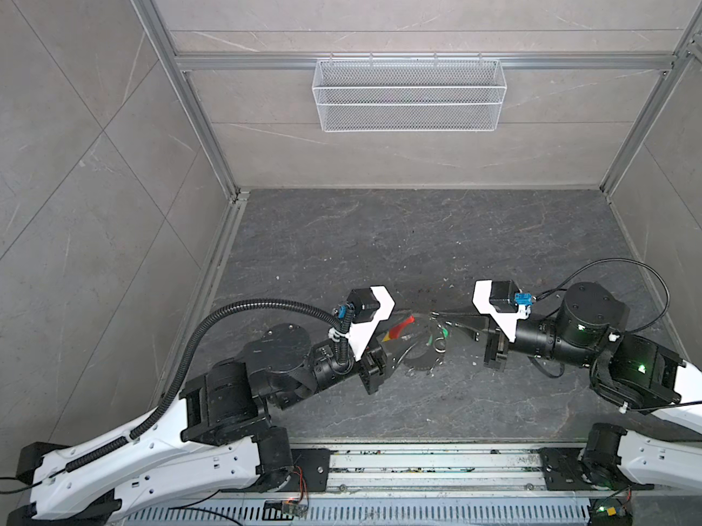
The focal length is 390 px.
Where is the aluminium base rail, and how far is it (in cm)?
(354, 467), 76.5 cm
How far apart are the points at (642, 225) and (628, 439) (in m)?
0.656
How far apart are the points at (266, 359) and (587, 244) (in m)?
0.963
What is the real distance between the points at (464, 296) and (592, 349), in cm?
51.3
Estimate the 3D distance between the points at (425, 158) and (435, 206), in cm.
14.5
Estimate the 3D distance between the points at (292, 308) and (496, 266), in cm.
74.6
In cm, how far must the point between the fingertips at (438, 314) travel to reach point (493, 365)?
10.0
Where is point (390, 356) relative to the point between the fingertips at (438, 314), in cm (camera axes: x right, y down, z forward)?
-6.6, 3.4, -7.6
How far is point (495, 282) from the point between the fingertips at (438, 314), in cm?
12.8
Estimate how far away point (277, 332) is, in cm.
42.8
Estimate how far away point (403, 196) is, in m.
1.213
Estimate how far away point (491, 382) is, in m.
0.856
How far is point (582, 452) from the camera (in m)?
0.758
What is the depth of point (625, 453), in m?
0.628
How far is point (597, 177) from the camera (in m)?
1.250
